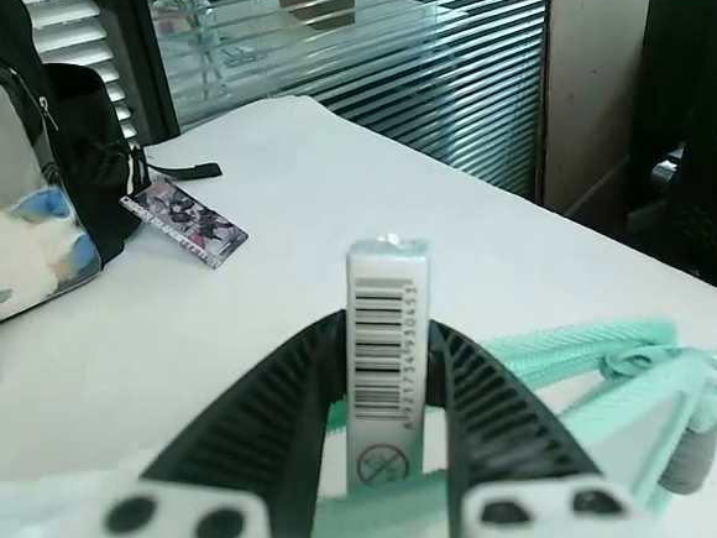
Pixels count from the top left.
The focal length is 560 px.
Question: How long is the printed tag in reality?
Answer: Looks like 94 millimetres.

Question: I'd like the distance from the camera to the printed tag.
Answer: I'd estimate 472 millimetres.

